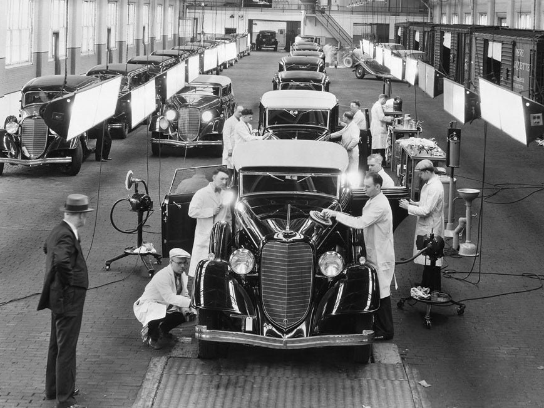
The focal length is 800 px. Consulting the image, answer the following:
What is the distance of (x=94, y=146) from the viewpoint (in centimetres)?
2067

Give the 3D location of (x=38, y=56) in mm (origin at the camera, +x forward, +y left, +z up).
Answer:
(29257, 8528, 5385)

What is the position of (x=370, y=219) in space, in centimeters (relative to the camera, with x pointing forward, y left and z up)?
(855, -105, -16)

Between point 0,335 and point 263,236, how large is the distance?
119 inches

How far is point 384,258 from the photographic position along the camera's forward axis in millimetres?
8668

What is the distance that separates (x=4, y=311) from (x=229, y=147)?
700 cm

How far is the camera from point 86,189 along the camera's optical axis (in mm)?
16209

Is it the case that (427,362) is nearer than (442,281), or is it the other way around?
(427,362)

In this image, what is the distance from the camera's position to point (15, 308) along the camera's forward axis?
9413 mm

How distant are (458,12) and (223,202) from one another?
44.1 metres

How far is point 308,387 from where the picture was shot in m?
7.47

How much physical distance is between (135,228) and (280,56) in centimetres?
4928

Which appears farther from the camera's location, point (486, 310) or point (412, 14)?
point (412, 14)

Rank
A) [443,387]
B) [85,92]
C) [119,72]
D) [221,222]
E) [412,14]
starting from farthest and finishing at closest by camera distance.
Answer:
[412,14] → [119,72] → [85,92] → [221,222] → [443,387]

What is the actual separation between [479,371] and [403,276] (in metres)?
3.13

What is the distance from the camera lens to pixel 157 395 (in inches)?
284

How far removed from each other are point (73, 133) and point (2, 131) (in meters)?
7.43

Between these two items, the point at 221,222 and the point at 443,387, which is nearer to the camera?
the point at 443,387

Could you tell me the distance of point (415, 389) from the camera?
7405 mm

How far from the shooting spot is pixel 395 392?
7360mm

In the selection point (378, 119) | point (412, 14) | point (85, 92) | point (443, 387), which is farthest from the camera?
point (412, 14)

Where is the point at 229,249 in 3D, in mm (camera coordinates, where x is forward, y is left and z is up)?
(9091, 484, -516)

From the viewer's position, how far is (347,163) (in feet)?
32.8
